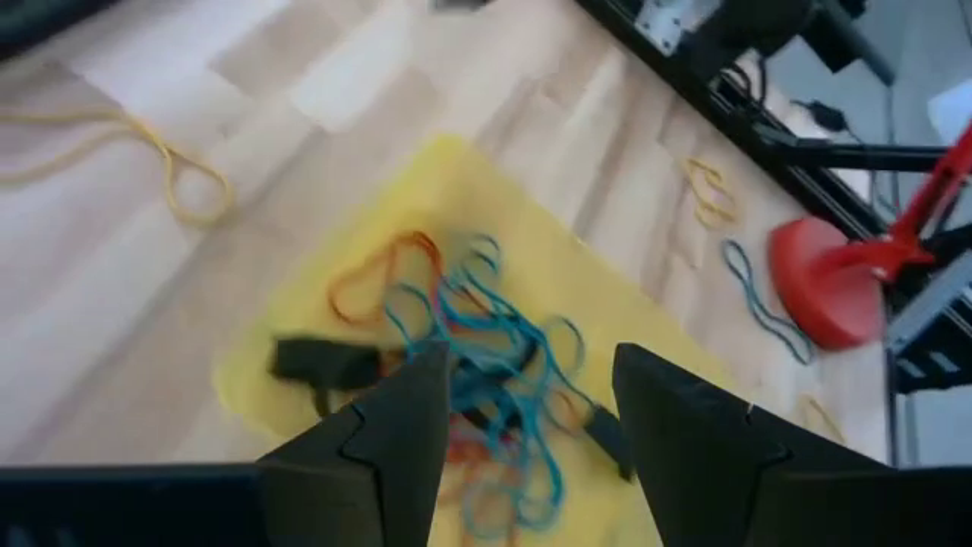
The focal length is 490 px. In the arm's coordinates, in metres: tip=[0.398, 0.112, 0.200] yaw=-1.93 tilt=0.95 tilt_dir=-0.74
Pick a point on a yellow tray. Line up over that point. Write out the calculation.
Yellow tray: at (277, 400)
Going straight down, the gripper lands at: (347, 468)
Error right in the picture ≈ -0.041 m
Error up in the picture ≈ 0.029 m
Picture right, in the arm's axes = (cos(yaw), sin(yaw)) = (cos(-1.93), sin(-1.93)) = (-0.352, -0.936)
Picture up, in the arm's axes = (-sin(yaw), cos(yaw)) = (0.936, -0.352)
Move = error right × picture right + error up × picture up = -0.041 × (-0.352, -0.936) + 0.029 × (0.936, -0.352) = (0.042, 0.028) m
New position = tip + move = (0.398, 0.112) + (0.042, 0.028) = (0.440, 0.140) m
Distance to move = √(0.042² + 0.028²) = 0.050 m
Already lined up (within 0.02 m)? 0.050 ≥ 0.02, so no
